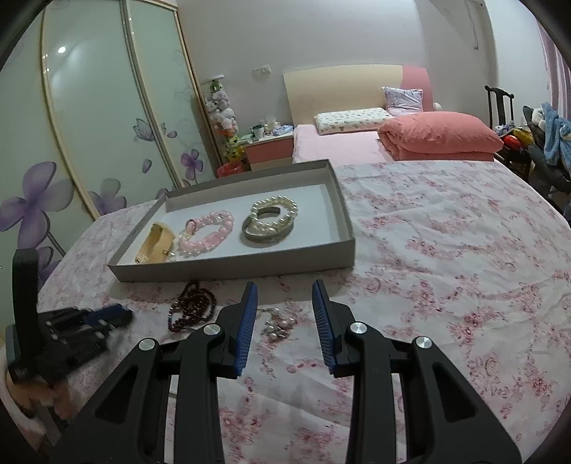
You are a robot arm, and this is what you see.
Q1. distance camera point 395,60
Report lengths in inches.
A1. Around 57.7 inches.

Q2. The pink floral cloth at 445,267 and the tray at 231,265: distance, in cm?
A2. approx 21.1 centimeters

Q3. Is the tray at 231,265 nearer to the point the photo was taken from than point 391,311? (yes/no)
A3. no

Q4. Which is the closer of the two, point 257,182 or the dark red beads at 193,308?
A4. The dark red beads at 193,308 is the nearer one.

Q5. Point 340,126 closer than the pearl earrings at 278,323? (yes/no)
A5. no

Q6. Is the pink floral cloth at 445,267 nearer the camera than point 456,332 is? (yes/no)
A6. no

